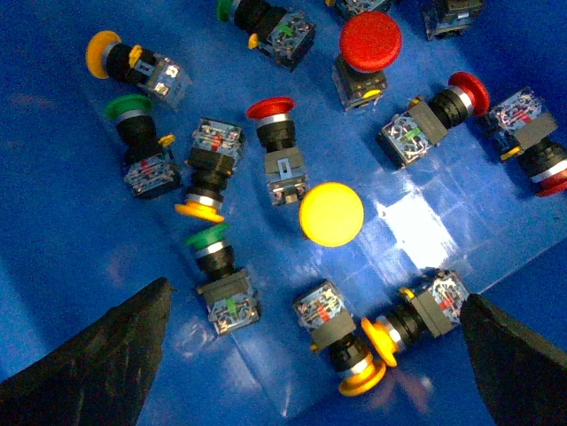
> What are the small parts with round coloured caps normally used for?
Pressing to control electrical equipment
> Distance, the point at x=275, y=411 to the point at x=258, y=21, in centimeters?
They're about 30.3 cm apart.
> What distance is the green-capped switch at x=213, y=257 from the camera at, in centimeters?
Somewhere near 26.0 cm.
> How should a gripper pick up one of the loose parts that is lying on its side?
Grip across its body, avoiding neighbouring parts
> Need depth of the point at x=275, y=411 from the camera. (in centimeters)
Depth: 27.3 cm.
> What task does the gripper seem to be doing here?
Picking parts from a bin
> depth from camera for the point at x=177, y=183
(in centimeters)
Close to 28.1 cm.
